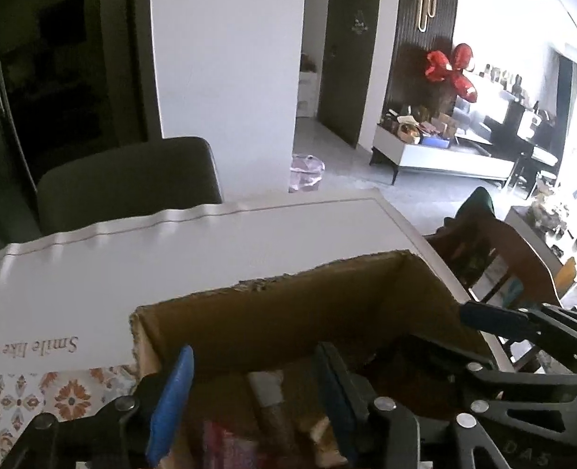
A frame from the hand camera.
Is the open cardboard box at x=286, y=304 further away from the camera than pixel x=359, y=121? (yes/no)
no
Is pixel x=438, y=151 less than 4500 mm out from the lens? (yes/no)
yes
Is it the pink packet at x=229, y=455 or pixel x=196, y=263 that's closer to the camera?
I'd say the pink packet at x=229, y=455.
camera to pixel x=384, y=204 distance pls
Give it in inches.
Roughly 23.1 in from the viewpoint.
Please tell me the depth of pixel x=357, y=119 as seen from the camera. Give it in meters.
About 2.624 m from the camera.
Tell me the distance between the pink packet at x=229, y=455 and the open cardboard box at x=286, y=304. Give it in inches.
Straight line: 5.9 in.
